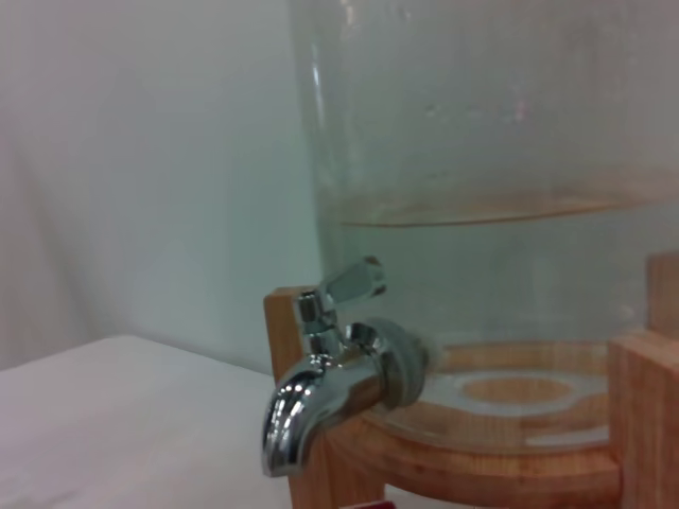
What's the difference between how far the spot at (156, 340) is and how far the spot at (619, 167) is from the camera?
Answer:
52.5 centimeters
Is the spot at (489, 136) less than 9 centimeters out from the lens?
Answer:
nope
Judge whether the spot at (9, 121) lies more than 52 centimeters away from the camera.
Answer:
yep
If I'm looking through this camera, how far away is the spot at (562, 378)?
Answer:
21.5 centimeters
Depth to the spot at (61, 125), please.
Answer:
75.8 centimeters
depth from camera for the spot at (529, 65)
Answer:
19.2 centimeters
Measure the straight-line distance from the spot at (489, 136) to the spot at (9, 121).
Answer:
84.0 centimeters
